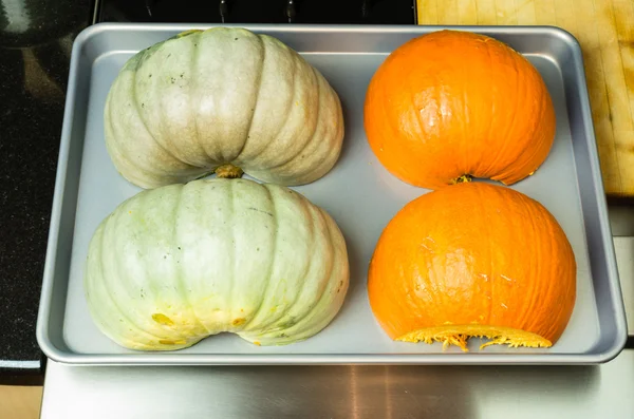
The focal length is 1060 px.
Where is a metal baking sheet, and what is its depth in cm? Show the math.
Position in the image: (341, 201)
Endpoints: (54, 201), (603, 205)
Size in the image = √((603 - 54)² + (205 - 201)²) = 549 px
True size ≈ 47.3 cm
Distance from the camera = focal length × true size / size in the image = 1060 × 47.3 / 549 = 91.3 cm
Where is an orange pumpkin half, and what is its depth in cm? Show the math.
Position in the image: (473, 269)
Endpoints: (370, 267), (575, 271)
Size in the image = √((575 - 370)² + (271 - 267)²) = 205 px
True size ≈ 15.5 cm
Distance from the camera = focal length × true size / size in the image = 1060 × 15.5 / 205 = 80.1 cm
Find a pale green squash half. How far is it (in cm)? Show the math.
Position in the image: (216, 265)
Endpoints: (85, 275), (347, 259)
Size in the image = √((347 - 85)² + (275 - 259)²) = 262 px
True size ≈ 19.4 cm
Distance from the camera = focal length × true size / size in the image = 1060 × 19.4 / 262 = 78.5 cm
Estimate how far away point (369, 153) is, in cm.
92.9
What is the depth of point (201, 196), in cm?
78.7
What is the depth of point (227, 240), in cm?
76.8
